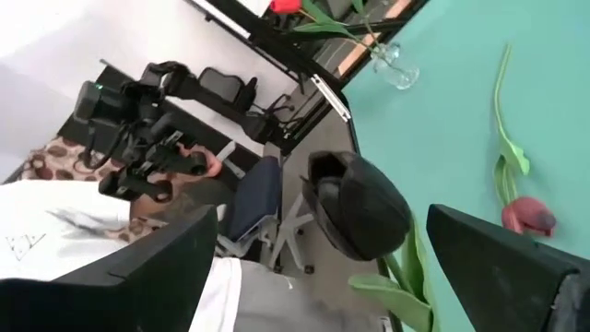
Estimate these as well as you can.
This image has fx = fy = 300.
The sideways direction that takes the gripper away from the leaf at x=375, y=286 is left.
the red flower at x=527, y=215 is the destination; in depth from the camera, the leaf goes farther
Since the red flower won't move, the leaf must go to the right in the image to meet it.
